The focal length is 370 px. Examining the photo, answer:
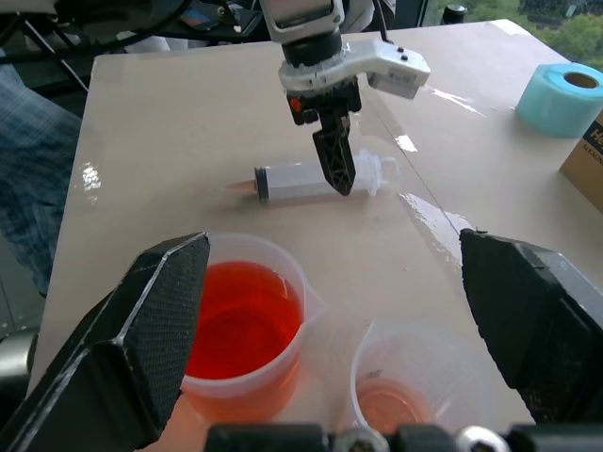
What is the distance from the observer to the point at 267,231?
35.9cm

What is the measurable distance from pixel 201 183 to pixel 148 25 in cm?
17.8

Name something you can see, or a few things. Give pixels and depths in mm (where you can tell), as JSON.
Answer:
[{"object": "narrow clear cup", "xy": [415, 396]}, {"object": "little red liquid", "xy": [240, 325], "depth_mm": 267}]

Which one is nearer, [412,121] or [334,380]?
[334,380]

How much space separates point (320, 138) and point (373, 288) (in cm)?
13.4

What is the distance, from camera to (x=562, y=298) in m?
0.07

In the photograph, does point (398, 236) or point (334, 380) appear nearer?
point (334, 380)

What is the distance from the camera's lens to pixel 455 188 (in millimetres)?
396

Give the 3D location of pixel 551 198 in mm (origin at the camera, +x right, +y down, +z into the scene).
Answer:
(265, -28, 386)

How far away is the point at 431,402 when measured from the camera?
232mm

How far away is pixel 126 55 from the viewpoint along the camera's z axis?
61.5 cm

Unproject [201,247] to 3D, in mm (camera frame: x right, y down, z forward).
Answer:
(-25, 6, 96)

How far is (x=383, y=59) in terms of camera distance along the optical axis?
283 millimetres

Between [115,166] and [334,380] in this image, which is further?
[115,166]

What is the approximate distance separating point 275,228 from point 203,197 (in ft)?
0.28

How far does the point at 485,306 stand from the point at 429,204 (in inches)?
12.25

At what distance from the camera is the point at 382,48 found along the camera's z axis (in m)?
0.29

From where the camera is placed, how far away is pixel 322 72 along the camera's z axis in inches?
11.02
